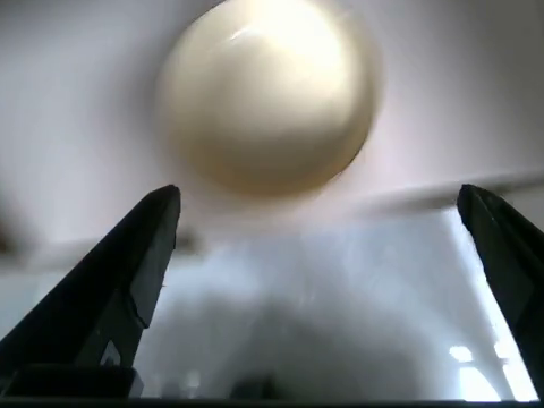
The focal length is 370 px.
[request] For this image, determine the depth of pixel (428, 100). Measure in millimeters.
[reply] From where the picture was taken, pixel (428, 100) is about 244 mm away.
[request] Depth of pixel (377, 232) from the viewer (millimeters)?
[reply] Pixel (377, 232) sits 666 mm from the camera.
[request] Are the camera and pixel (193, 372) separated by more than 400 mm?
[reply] yes
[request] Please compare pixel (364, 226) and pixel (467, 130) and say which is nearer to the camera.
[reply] Pixel (364, 226) and pixel (467, 130) differ in depth, and the closer of them is pixel (467, 130).
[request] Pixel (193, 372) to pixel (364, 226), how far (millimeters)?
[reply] The straight-line distance between pixel (193, 372) and pixel (364, 226) is 428 mm.
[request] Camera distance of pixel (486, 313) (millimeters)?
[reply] The depth of pixel (486, 313) is 599 mm.
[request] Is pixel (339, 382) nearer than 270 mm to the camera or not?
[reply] no
